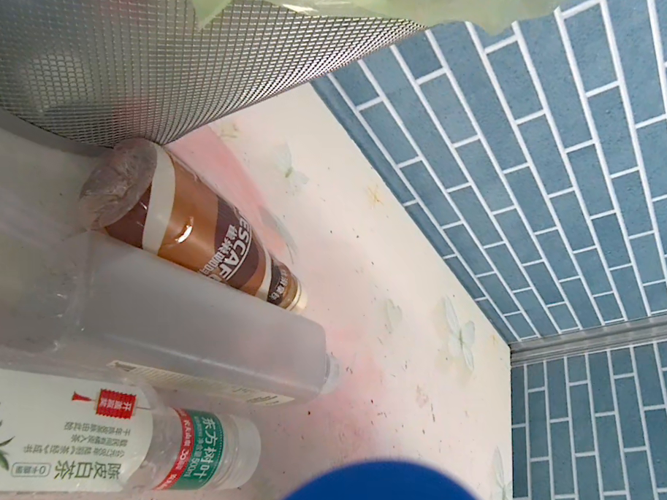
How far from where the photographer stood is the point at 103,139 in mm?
324

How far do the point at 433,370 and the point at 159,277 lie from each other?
1.387 ft

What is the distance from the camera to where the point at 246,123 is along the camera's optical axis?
18.14 inches

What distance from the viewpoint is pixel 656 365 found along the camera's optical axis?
2.472 ft

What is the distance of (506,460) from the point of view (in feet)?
2.463

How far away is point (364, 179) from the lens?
23.41 inches

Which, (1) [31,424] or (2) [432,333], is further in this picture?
(2) [432,333]

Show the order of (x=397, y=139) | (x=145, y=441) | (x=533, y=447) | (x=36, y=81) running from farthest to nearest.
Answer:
(x=533, y=447) > (x=397, y=139) > (x=36, y=81) > (x=145, y=441)

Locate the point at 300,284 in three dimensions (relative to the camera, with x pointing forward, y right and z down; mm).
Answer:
(409, -22, 28)

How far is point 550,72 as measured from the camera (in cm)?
50.5

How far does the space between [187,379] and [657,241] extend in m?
0.665

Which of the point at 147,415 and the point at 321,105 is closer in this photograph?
the point at 147,415

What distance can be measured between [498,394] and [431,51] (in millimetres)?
531

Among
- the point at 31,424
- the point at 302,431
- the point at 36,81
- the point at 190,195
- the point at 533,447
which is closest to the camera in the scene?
the point at 31,424

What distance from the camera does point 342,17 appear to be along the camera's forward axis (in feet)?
0.715

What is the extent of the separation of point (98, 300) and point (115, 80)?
10.1 centimetres

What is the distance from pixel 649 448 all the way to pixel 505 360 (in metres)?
0.274

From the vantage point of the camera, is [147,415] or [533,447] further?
[533,447]

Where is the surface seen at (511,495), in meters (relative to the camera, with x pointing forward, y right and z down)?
(0.732, 0.288, 0.374)

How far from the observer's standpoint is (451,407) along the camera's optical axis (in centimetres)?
63.6

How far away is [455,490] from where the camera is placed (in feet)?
0.244

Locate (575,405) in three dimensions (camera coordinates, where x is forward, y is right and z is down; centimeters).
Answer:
(81.1, 44.2, 26.8)

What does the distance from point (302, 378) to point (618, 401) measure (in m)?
0.684
